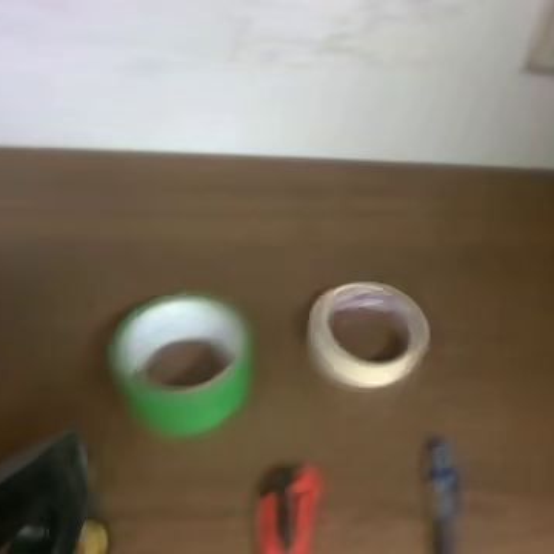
- If the image were flipped vertically, which would be further left, the green tape roll or the red box cutter?
- The green tape roll
- If this photo were flipped top to bottom, would the green tape roll appear to the left or right of the red box cutter?
- Left
